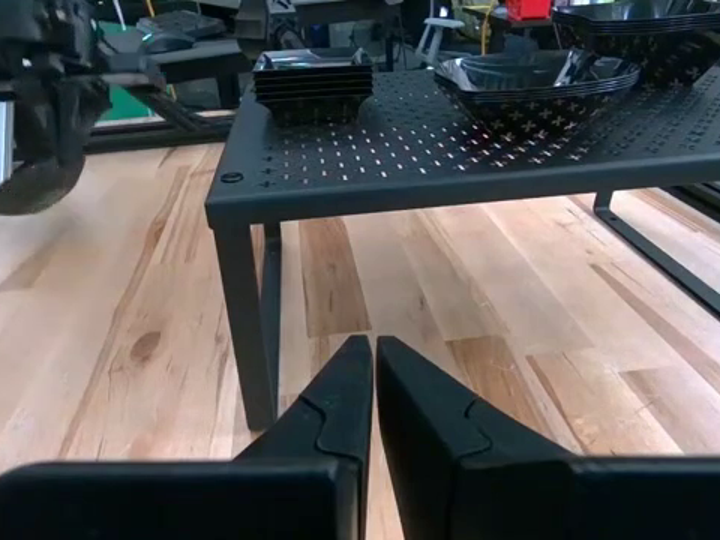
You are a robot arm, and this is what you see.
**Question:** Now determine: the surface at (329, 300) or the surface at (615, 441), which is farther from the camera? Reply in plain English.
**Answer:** The surface at (329, 300) is further away.

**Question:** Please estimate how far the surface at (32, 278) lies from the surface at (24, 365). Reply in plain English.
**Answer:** About 12.6cm apart.

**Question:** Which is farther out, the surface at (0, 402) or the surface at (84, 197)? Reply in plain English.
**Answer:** It would be the surface at (84, 197).

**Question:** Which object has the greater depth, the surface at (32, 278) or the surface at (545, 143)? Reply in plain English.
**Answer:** Looks like the surface at (32, 278).

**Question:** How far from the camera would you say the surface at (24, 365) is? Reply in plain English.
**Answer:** The depth is 31.2cm.

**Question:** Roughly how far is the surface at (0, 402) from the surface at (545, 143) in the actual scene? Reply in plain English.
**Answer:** About 34.0cm.

